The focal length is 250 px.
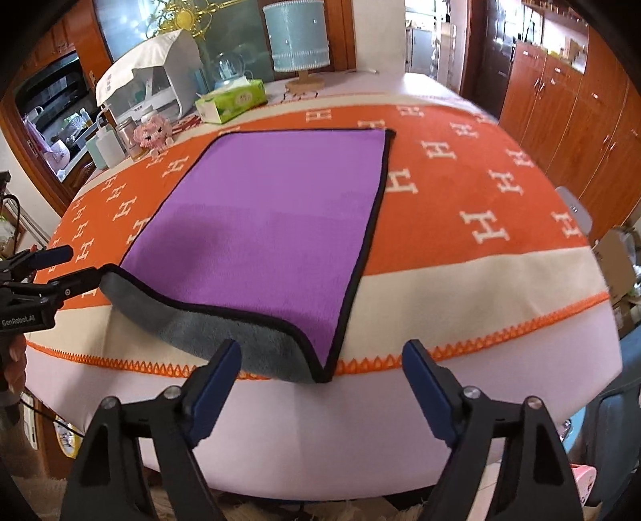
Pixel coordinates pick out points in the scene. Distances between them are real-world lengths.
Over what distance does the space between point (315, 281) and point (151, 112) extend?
0.634m

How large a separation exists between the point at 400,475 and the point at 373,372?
85 mm

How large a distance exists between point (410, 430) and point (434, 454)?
2.9 centimetres

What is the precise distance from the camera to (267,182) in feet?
0.901

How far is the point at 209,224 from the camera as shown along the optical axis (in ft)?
0.828

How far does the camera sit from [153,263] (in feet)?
0.774

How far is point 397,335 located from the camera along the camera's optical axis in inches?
6.94

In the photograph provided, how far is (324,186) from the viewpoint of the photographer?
0.852 feet

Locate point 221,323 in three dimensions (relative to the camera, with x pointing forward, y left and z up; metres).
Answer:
(0.164, 0.072, -0.034)

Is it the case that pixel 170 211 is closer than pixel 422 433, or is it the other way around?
pixel 422 433

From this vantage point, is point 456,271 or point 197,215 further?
point 197,215

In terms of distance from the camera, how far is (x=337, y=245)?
219 millimetres

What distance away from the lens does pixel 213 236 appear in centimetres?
24.3

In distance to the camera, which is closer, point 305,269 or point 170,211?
point 305,269

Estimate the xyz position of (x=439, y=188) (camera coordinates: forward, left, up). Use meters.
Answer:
(0.250, -0.138, 0.102)

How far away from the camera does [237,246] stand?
0.232 metres

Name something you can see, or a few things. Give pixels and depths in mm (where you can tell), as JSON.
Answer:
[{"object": "pink doll", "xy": [154, 132], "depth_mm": 369}, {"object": "blue-shaded lamp", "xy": [299, 40]}, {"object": "green tissue box", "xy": [232, 100], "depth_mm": 388}, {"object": "white appliance", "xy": [148, 80]}]

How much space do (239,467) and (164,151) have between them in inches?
22.32
